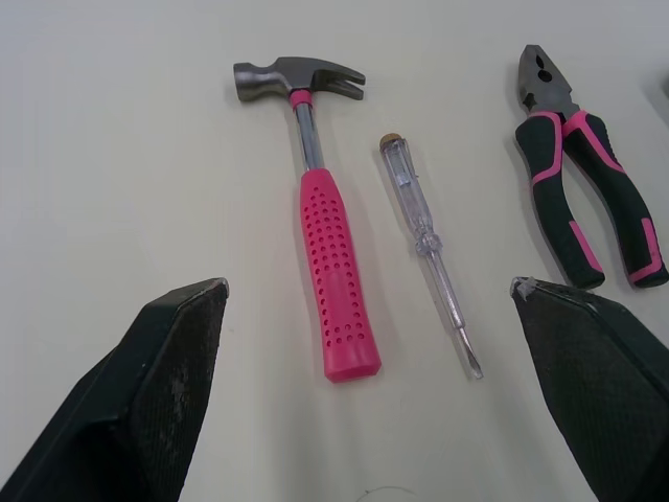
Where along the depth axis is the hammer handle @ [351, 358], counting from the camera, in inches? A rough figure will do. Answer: 7 in
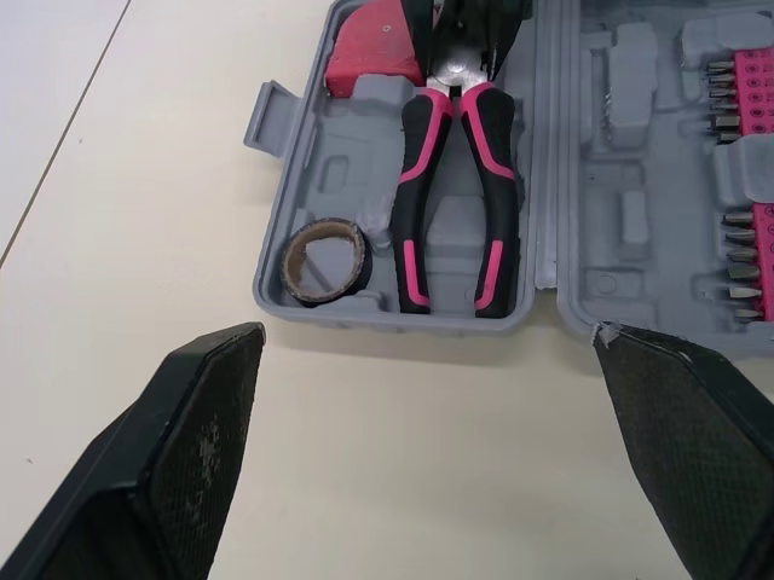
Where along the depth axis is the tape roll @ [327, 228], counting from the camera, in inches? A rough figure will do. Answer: 9 in
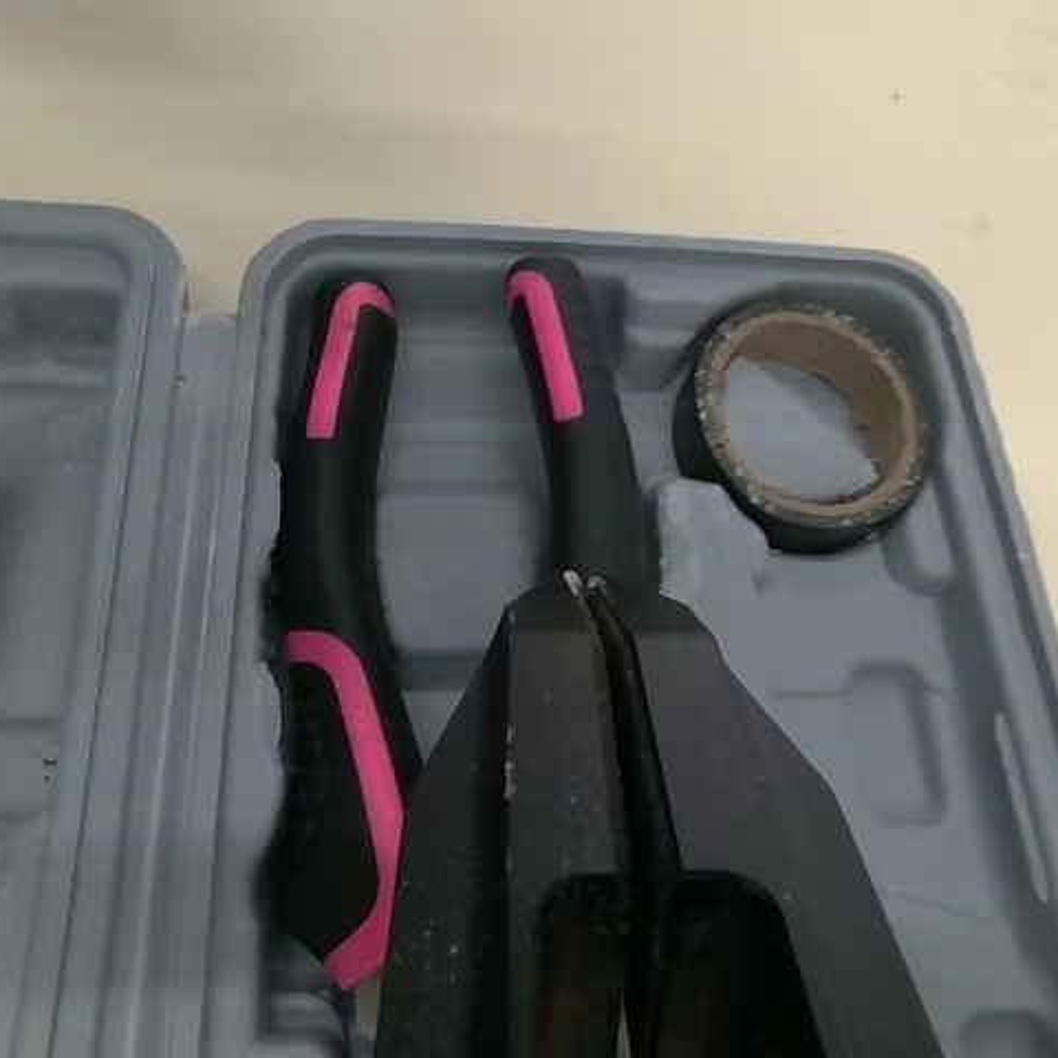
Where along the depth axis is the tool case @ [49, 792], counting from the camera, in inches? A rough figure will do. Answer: 4 in
